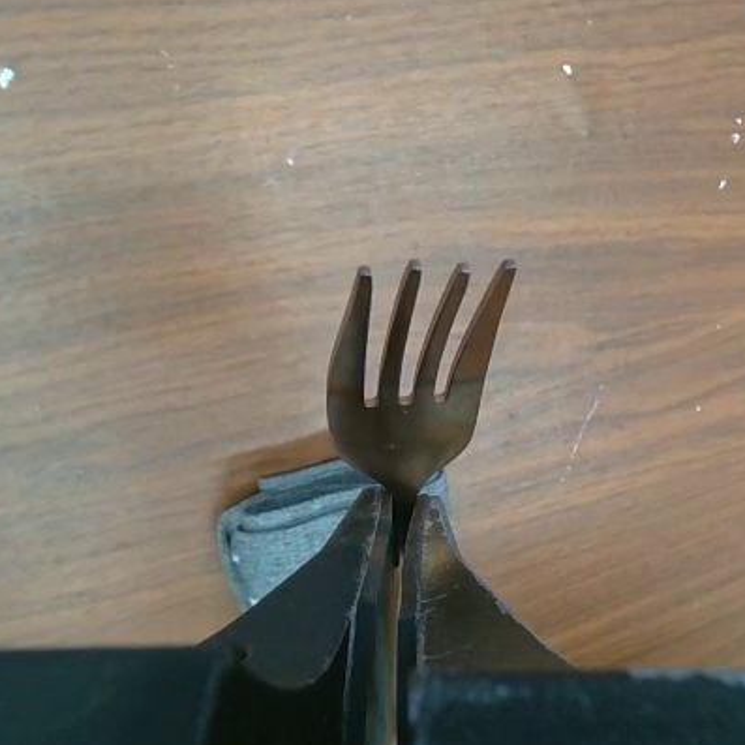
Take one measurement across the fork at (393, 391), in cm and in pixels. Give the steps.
Actual span ≈ 3.0 cm
Edge pixels: (328, 375), (477, 413)
Span in the image = √((477 - 328)² + (413 - 375)²) = 154 px
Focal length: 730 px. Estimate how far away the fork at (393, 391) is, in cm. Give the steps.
Depth = focal length × actual span / span in the image = 730 × 3.0 / 154 = 14.2 cm
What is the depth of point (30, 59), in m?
0.222
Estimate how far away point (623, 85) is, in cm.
28.5
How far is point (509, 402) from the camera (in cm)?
29.9
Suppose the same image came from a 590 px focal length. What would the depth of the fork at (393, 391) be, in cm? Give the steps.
Depth = focal length × actual span / span in the image = 590 × 3.0 / 154 = 11.5 cm
